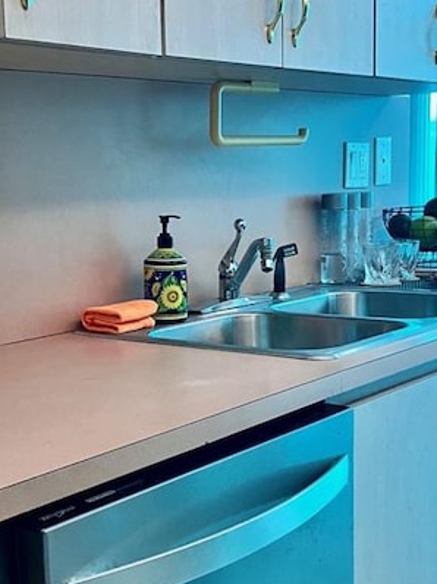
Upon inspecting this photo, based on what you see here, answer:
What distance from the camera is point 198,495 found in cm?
105

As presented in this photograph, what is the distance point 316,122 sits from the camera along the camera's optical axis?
2.41 metres

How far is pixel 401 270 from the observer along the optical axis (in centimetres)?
243

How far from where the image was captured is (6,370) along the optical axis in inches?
55.3

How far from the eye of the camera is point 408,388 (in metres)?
1.53

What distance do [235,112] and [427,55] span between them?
0.45 meters

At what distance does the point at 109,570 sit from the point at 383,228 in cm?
176

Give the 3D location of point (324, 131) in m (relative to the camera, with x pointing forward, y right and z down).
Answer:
(2.45, 0.26, -0.40)

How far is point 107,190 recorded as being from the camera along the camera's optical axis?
1.83m

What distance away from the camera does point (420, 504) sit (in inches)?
62.4

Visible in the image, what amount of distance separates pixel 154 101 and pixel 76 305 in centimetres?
44

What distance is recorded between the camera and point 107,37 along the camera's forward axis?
136 centimetres

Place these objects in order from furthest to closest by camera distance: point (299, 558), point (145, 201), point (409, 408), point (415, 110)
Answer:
point (415, 110) → point (145, 201) → point (409, 408) → point (299, 558)

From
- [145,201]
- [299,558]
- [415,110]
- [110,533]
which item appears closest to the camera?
[110,533]

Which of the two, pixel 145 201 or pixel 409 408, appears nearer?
pixel 409 408

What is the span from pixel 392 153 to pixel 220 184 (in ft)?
2.66

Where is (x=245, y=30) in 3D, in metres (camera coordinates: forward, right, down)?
(1.62, 0.04, -0.43)

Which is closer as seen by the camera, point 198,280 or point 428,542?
point 428,542

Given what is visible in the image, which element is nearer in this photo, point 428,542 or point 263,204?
point 428,542

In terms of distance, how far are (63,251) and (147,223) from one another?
0.24 metres

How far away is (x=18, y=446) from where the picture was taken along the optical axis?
971 mm

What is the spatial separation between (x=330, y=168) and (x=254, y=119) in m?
0.37

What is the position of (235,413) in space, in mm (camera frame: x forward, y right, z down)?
(1139, 20, 145)
